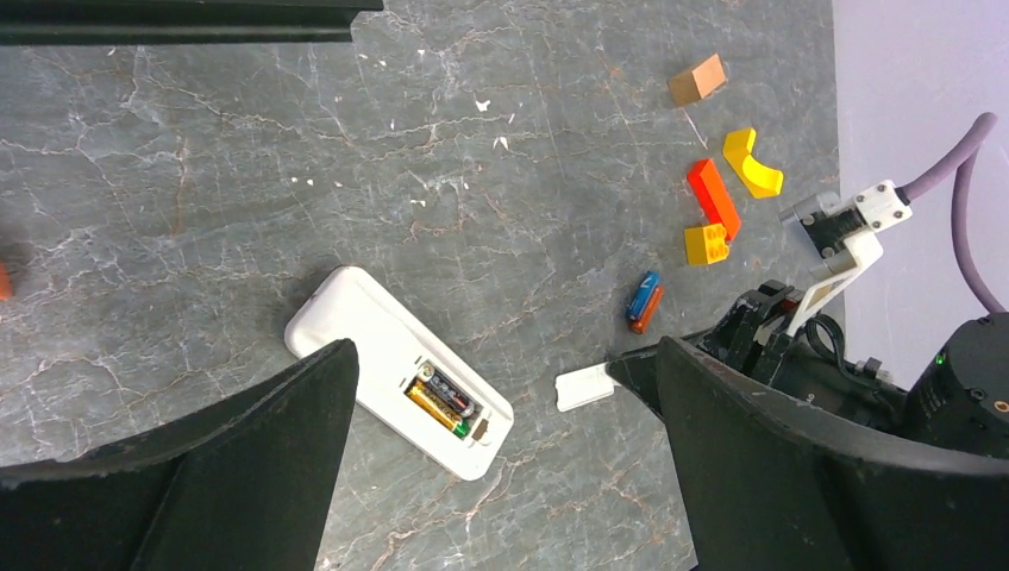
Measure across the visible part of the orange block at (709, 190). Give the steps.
Actual span ≈ 7.7 cm
Opposite edges: (697, 163), (732, 238)
Span in pixels = √((732 − 697)² + (238 − 163)²) = 83 px
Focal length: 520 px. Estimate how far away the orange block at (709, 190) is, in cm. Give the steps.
Distance = focal length × actual span ÷ span in pixels = 520 × 7.7 ÷ 83 = 48.2 cm
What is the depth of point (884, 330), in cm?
67.8
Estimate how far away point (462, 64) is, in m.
0.300
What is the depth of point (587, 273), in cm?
36.2
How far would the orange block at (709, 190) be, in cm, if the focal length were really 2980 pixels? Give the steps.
Distance = focal length × actual span ÷ span in pixels = 2980 × 7.7 ÷ 83 = 276.5 cm
